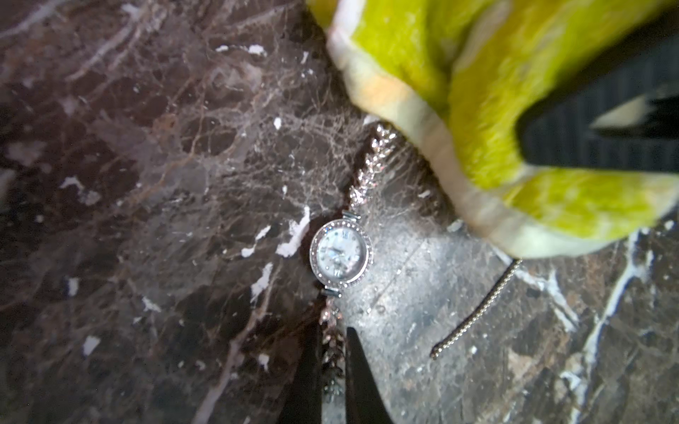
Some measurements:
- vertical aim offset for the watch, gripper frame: 1.1 inches up
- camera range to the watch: 3.9 inches
